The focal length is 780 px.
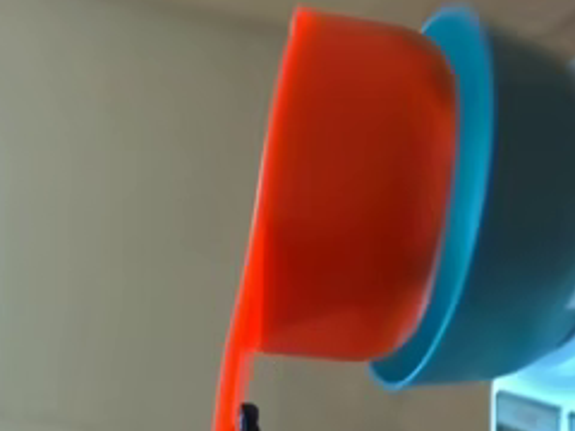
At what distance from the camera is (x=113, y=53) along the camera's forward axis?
1066 mm

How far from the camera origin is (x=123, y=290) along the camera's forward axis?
1090 millimetres

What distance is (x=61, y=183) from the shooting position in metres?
1.065

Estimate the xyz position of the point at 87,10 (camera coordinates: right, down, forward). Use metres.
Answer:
(-0.271, -0.275, 1.056)

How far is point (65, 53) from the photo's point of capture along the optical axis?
1054mm

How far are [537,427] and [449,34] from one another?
18.6 centimetres

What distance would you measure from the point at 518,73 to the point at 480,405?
260 mm

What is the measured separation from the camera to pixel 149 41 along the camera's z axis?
3.527 feet

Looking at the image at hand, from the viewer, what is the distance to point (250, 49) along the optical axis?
3.629 ft

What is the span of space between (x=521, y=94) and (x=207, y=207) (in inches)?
33.39

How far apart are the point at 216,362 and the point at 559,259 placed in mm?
882

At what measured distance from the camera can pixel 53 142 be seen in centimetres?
106.0

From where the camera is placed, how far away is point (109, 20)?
3.483ft

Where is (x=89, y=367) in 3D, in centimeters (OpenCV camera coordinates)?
(-28.3, 21.7, 108.6)

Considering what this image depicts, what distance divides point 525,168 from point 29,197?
89.5cm

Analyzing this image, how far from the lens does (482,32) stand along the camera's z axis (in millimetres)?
298

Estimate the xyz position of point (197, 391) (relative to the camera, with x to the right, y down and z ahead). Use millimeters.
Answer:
(-132, 257, 1116)

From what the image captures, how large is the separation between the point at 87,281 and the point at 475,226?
883mm
